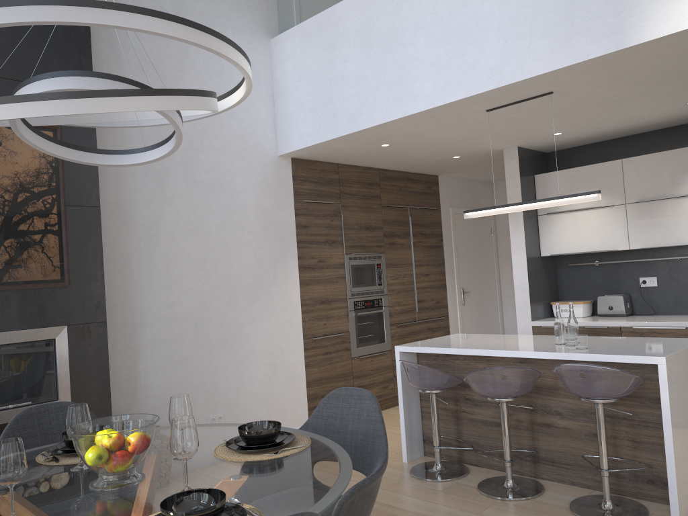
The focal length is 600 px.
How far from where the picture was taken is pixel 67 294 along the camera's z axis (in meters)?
3.63

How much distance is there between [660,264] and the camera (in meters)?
5.32

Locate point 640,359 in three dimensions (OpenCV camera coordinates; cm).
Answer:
(158, 54, 318)

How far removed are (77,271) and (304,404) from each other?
7.91 feet

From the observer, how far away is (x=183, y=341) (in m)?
4.51

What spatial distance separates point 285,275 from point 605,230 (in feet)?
9.48

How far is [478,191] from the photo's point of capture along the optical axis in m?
7.59

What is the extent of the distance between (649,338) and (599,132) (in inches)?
86.5

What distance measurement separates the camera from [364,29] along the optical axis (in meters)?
4.53

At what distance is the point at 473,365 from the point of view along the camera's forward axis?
13.6 ft

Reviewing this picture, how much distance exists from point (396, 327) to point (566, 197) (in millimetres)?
2798

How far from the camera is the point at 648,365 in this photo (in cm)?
334

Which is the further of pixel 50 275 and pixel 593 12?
pixel 50 275

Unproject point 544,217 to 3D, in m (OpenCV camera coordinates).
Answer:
(1.93, -0.39, 5.74)

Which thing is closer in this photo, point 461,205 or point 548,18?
point 548,18

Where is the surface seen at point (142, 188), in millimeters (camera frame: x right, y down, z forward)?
(-1479, -509, 4365)

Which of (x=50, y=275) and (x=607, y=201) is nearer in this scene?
(x=50, y=275)

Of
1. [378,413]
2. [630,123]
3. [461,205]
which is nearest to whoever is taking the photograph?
[378,413]

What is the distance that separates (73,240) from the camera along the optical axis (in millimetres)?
3680

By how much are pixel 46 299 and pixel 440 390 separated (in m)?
2.55

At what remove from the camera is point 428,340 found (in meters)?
4.61

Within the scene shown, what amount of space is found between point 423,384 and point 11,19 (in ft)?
10.5

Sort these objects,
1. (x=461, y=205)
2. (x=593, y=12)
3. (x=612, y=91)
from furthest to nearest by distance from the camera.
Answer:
(x=461, y=205), (x=612, y=91), (x=593, y=12)
